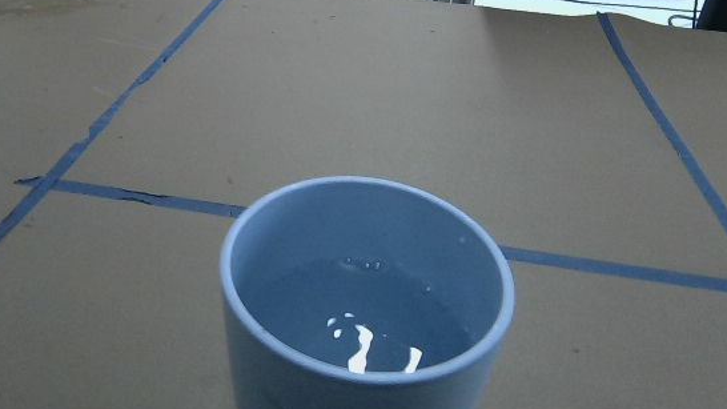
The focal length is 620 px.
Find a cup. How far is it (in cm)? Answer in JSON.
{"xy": [370, 295], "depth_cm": 20.7}
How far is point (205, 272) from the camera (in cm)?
30.5
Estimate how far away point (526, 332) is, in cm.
28.3
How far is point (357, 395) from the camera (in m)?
0.136
